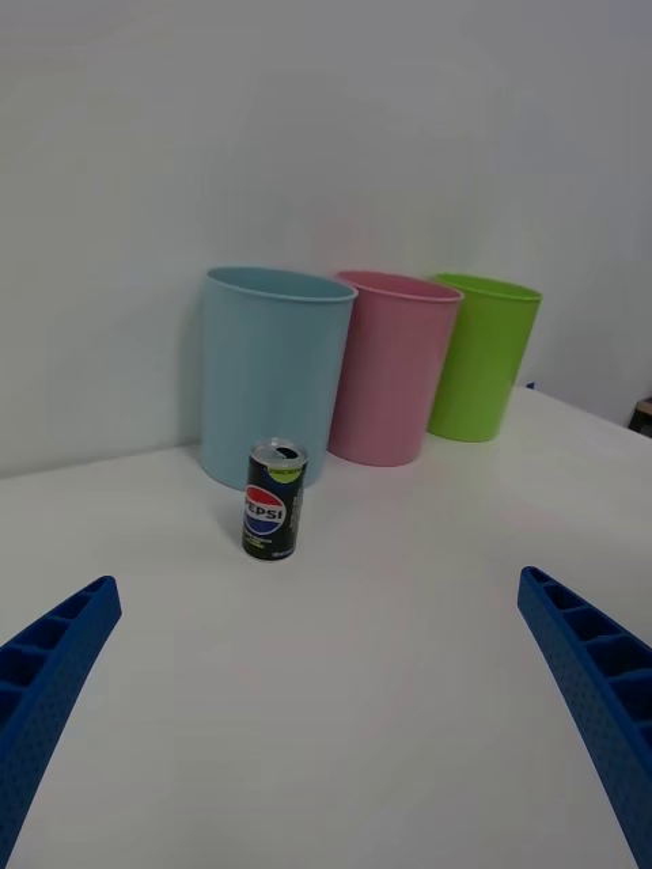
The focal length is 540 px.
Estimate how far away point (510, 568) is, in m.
0.52
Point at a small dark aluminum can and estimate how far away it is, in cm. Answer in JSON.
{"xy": [273, 500], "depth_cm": 46.5}
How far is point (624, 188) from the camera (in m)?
1.02
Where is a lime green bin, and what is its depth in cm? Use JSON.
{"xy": [481, 355], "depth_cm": 73.6}
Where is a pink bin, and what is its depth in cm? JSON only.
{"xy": [397, 365], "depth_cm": 63.6}
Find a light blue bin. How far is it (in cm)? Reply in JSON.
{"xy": [270, 374], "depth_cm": 53.7}
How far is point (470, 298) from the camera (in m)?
0.71
